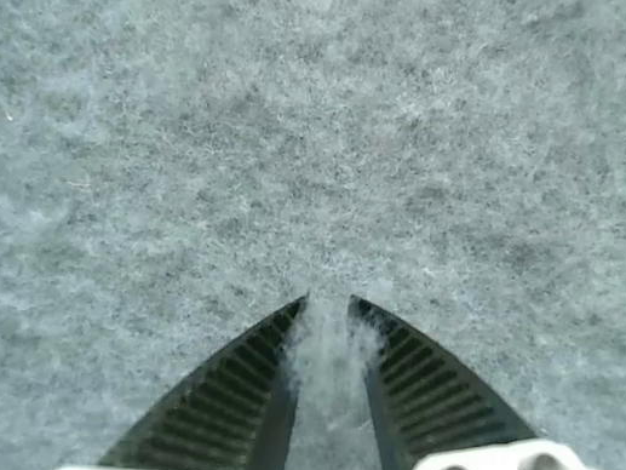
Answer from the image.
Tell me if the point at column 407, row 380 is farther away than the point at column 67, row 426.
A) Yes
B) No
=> B
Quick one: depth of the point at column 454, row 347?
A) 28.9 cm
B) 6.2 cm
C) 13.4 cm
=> C
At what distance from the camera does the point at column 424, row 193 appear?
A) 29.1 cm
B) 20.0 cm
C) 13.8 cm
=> C
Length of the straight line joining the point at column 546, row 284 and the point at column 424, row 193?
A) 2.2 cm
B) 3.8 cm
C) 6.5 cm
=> B
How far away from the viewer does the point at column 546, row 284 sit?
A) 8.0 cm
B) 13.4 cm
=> B
